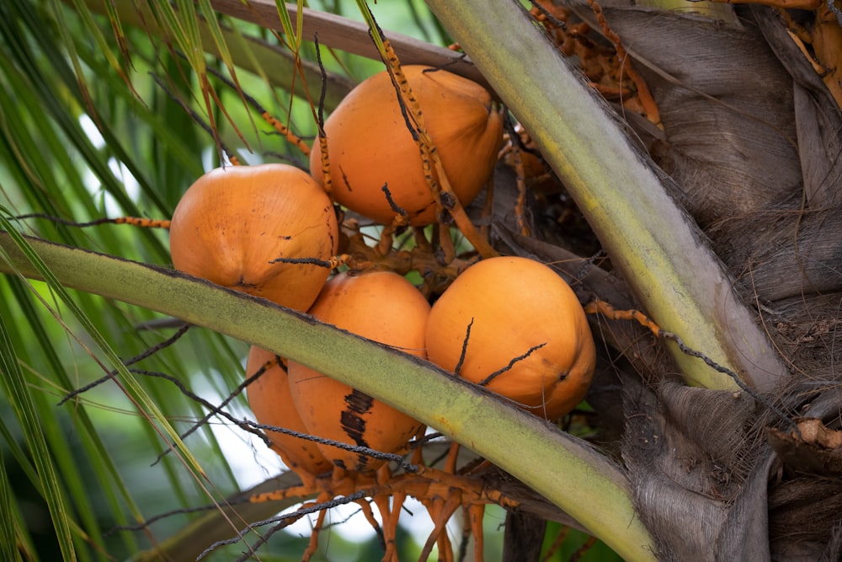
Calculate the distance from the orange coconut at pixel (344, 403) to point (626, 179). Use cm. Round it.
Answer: approx. 37 centimeters
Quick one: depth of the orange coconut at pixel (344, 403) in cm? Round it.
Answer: approx. 136 centimeters
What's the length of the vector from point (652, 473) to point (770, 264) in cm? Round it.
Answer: approx. 26 centimeters
